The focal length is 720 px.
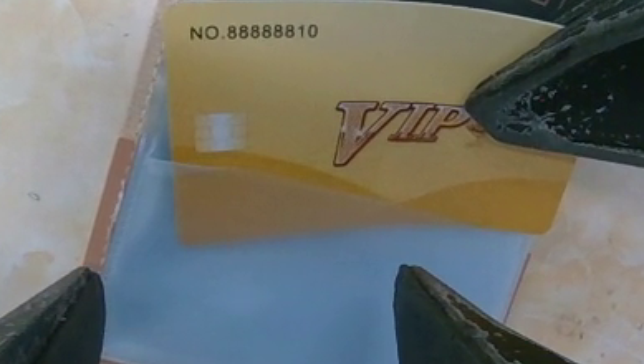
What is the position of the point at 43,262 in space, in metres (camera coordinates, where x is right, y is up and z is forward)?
(-0.061, -0.018, 0.152)

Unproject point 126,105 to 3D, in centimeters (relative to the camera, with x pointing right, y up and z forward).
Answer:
(-4.2, 1.7, 15.2)

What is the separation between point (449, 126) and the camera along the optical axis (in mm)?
153

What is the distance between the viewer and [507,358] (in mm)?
98

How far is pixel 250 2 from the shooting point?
0.135 metres

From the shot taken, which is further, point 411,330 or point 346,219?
point 346,219

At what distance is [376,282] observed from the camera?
16.9cm

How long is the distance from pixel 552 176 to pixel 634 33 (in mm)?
54

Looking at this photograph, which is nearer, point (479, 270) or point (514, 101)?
point (514, 101)

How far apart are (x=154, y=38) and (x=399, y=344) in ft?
0.269

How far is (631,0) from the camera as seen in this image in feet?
0.382

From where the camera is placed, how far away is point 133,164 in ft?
0.491

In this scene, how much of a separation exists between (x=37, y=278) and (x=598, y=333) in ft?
0.478

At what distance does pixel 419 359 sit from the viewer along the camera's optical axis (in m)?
0.129

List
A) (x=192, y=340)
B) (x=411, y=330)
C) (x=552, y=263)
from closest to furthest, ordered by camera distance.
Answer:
(x=411, y=330) → (x=192, y=340) → (x=552, y=263)

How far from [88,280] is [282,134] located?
1.91 inches

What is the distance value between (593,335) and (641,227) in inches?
1.24

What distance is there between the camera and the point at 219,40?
0.137 metres

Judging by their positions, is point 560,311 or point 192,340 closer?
point 192,340

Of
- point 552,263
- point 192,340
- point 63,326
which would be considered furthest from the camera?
point 552,263

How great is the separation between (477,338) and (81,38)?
9.9 centimetres

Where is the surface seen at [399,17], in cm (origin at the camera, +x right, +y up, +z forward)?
(1.5, 3.2, 14.0)

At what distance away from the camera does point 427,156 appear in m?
0.156
